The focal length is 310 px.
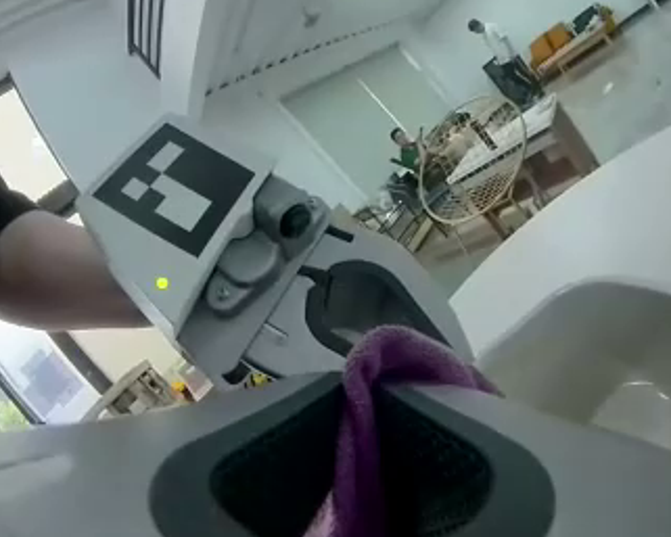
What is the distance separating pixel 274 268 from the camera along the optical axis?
0.146m

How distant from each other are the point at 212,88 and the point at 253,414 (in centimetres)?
358.4

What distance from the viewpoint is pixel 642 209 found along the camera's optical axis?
0.542 ft

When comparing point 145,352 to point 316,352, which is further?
point 145,352

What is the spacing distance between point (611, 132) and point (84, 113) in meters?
4.444

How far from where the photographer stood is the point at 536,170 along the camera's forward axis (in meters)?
1.325

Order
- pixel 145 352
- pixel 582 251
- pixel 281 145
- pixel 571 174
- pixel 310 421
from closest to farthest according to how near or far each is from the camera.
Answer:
pixel 310 421 < pixel 582 251 < pixel 571 174 < pixel 145 352 < pixel 281 145

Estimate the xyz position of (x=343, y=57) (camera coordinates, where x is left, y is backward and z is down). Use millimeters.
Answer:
(-71, -3636, -2782)

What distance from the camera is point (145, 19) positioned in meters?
2.071

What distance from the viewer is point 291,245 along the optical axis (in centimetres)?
15.1

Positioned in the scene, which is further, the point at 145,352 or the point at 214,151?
the point at 145,352

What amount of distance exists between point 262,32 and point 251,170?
3.286 m

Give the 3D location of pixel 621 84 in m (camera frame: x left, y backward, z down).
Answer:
(-2.609, -1.914, -1.597)

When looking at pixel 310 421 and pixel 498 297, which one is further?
pixel 498 297

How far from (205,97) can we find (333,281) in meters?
3.488

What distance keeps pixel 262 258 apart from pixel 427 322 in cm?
8.7

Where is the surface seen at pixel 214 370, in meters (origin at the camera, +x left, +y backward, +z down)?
(0.053, -0.136, 0.046)

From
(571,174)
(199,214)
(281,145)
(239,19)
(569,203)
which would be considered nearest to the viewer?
(199,214)

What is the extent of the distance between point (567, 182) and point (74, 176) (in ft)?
11.703

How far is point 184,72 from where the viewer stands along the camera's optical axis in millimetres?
2156

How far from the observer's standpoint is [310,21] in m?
2.754

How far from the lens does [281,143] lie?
3.237 meters

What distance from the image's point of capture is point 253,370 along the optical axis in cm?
14.0
